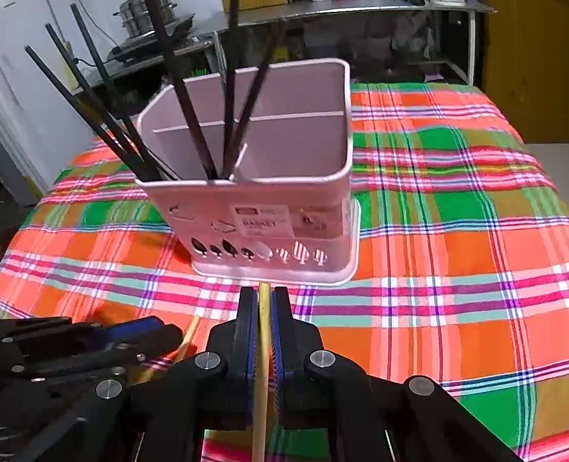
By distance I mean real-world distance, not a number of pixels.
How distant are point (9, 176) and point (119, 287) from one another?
2.022 metres

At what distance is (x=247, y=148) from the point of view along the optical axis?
0.212 m

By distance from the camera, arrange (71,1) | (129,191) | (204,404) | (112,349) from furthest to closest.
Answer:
(71,1) > (129,191) > (112,349) > (204,404)

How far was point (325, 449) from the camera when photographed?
0.536ft

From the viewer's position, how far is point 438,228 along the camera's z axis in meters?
0.252

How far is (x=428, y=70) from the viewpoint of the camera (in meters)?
1.217

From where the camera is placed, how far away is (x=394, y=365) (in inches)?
7.50

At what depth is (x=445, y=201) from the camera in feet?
0.884

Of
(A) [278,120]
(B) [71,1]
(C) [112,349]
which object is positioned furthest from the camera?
(B) [71,1]

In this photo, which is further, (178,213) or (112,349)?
(178,213)

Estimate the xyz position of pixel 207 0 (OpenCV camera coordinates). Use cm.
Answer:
(-35.8, -112.8, 122.5)

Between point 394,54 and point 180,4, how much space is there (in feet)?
3.516

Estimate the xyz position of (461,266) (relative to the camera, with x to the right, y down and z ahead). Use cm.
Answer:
(14.1, 2.9, 22.5)

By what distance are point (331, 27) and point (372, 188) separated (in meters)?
1.290

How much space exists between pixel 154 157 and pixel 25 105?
4.061ft

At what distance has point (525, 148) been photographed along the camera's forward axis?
11.59 inches

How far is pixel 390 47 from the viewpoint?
1.233 metres

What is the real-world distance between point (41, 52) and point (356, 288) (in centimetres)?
148.3

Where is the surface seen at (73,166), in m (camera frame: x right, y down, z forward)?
(-0.396, -0.119, 0.494)

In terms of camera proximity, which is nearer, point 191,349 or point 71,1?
point 191,349

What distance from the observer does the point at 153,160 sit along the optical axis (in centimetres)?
21.1

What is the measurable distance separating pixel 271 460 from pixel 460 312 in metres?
0.163

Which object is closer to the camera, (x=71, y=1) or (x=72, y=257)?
(x=72, y=257)
